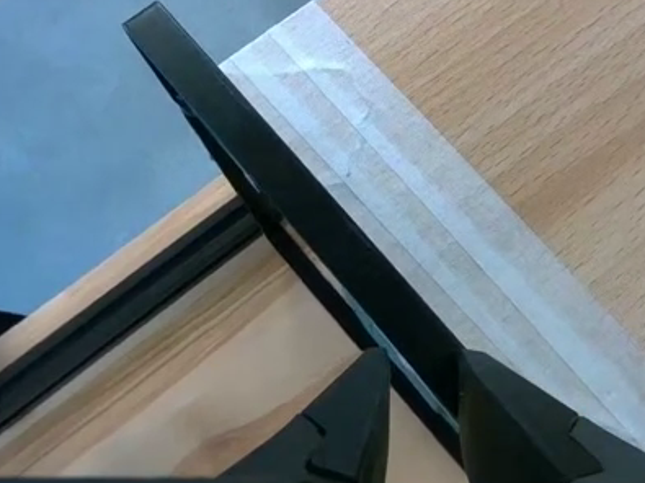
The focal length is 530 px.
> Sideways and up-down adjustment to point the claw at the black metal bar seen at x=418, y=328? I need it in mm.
Left by 3 mm; up by 9 mm
